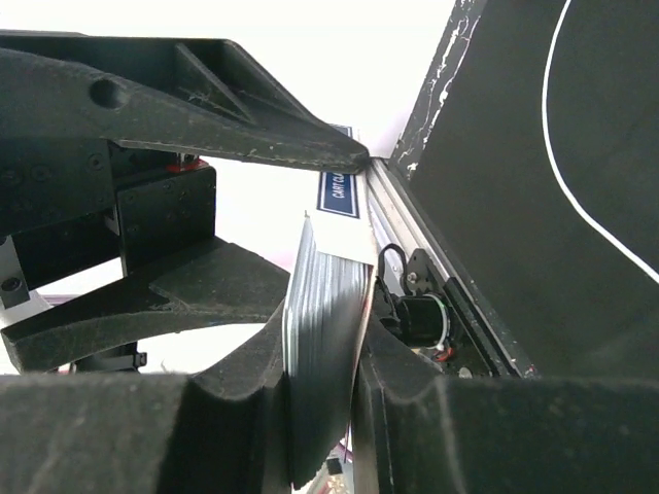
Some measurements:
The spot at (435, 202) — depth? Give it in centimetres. Approximately 51.1 centimetres
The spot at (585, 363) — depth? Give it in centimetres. Approximately 31.6 centimetres
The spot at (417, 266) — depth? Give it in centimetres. Approximately 54.0 centimetres
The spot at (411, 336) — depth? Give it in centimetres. Approximately 44.9 centimetres
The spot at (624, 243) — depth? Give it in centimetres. Approximately 28.9 centimetres
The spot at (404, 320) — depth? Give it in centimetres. Approximately 44.8 centimetres
